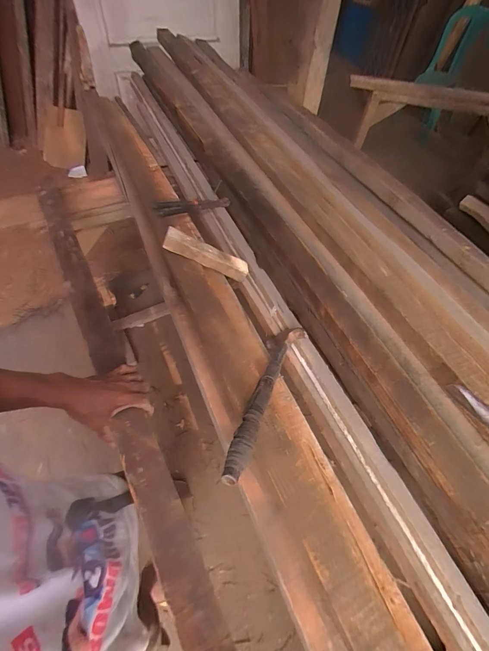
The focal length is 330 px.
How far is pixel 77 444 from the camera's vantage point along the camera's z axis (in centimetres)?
131.0

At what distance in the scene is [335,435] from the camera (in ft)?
1.913

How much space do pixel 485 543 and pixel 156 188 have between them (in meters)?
1.010

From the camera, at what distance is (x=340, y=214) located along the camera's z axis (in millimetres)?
768

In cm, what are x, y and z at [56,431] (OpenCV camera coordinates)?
(-74.2, 42.0, 130.0)

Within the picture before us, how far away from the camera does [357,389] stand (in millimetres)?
622

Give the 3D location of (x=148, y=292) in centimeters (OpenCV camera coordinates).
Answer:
(-48.6, -16.7, 166.8)

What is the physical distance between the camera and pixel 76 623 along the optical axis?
31.9 cm

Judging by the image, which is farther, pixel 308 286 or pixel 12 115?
pixel 12 115

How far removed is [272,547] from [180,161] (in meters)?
1.108

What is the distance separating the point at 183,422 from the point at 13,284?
1135 mm

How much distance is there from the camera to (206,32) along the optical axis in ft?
5.656

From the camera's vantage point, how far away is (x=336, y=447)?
58.1 centimetres

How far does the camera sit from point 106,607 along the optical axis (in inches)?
15.80

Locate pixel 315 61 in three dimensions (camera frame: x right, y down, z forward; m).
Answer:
(0.205, -0.771, 0.959)

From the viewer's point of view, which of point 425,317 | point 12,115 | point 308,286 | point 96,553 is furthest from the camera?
point 12,115

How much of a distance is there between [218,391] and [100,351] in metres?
0.242

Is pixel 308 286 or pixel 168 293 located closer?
pixel 308 286

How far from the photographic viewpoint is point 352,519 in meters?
0.498

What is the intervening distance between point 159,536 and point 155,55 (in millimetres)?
1797

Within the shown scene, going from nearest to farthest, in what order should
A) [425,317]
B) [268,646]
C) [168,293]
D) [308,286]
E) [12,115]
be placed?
[425,317]
[308,286]
[168,293]
[268,646]
[12,115]

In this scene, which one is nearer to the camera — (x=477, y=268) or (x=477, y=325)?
(x=477, y=325)

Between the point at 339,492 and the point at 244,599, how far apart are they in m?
0.845
